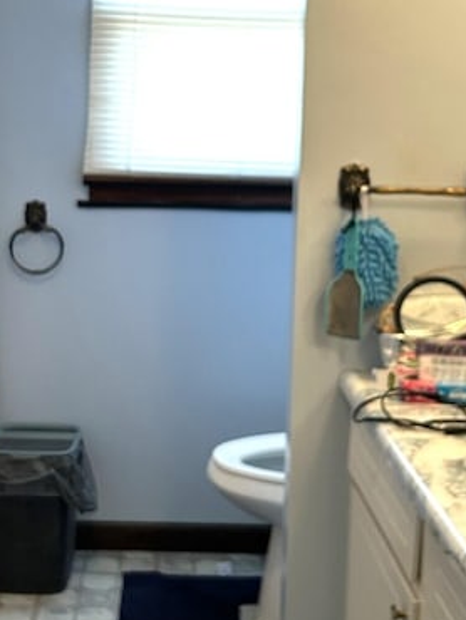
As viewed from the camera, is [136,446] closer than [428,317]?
No

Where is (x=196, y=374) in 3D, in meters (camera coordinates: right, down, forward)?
(-0.11, 0.19, 3.30)

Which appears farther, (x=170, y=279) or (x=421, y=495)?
(x=170, y=279)

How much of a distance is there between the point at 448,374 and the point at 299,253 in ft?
1.24

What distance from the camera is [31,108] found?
3.13 meters

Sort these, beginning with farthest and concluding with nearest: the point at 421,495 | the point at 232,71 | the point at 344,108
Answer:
the point at 232,71 → the point at 344,108 → the point at 421,495

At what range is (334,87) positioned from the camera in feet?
7.02

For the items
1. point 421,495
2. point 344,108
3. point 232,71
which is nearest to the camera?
point 421,495

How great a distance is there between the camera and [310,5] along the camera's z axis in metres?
2.10

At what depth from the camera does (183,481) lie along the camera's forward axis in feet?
11.0

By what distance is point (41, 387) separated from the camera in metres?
3.27

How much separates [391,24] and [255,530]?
175 cm

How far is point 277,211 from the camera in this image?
3.22 metres

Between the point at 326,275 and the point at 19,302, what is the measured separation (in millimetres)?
1285

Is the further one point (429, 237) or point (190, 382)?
point (190, 382)

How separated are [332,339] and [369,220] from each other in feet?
0.83

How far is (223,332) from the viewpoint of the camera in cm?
328

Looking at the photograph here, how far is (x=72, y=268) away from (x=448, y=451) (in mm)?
1695

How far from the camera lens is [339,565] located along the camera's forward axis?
2372mm

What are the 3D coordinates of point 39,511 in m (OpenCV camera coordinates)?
(-0.52, 0.54, 3.01)

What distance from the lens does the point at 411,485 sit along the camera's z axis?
166 centimetres

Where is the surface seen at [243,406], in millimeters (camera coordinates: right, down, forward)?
(31, 282, 3327)

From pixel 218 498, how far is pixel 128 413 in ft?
1.22
